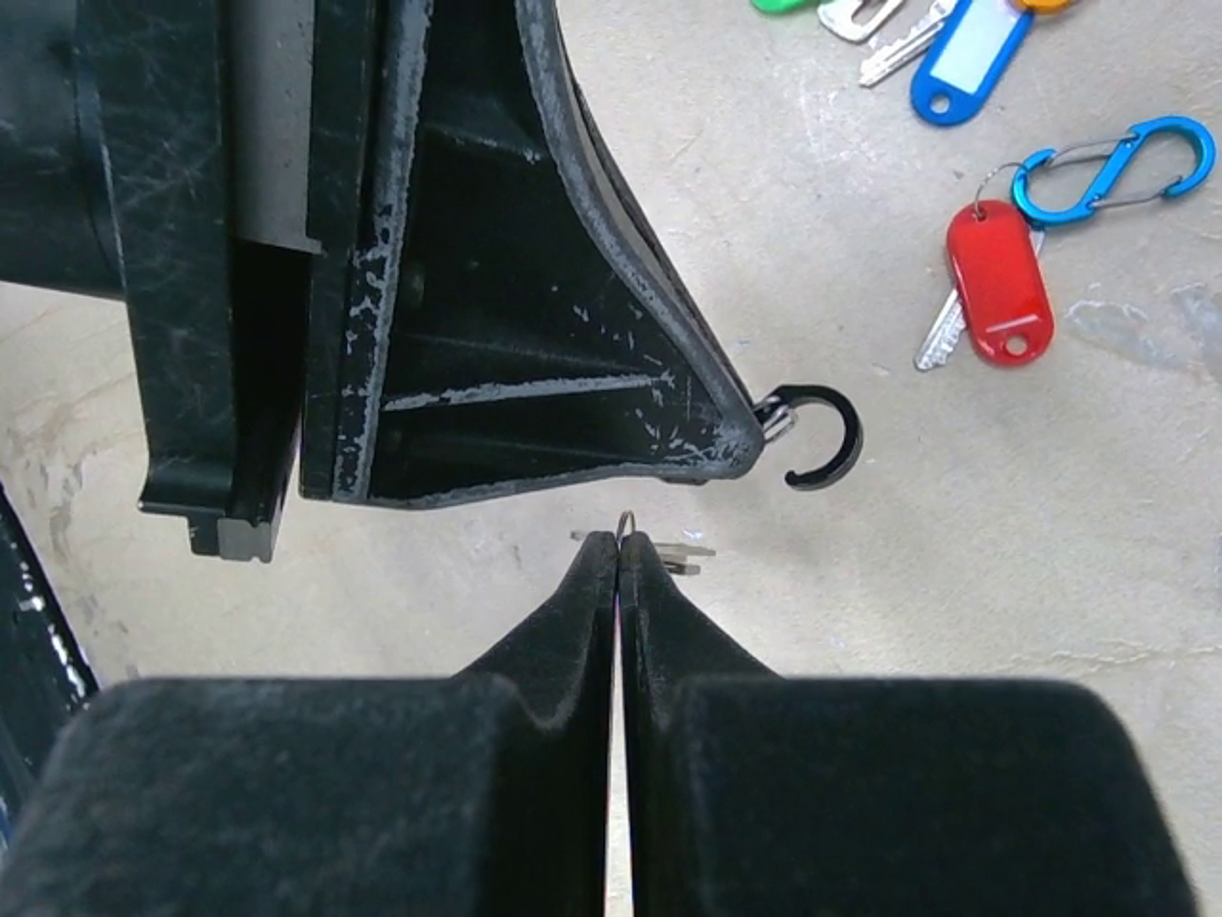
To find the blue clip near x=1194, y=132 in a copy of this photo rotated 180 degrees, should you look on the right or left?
Left.
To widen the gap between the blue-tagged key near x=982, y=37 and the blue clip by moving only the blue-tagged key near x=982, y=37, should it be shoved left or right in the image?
Left.
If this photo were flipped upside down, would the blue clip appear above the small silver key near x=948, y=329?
No.
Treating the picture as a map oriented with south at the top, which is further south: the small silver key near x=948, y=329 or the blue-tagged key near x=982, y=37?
The blue-tagged key.
